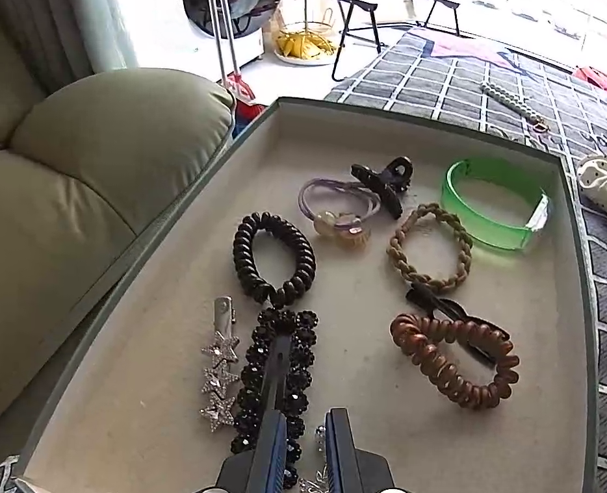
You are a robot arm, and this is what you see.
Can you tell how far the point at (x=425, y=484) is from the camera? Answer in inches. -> About 5.2 inches from the camera.
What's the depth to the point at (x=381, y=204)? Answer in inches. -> The camera is 9.4 inches from the point at (x=381, y=204).
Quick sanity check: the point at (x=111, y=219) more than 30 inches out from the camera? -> No.
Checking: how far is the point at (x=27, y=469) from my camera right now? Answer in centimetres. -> Its depth is about 11.3 centimetres.
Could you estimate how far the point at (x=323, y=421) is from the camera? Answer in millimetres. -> 153 millimetres from the camera.
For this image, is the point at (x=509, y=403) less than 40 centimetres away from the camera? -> Yes.
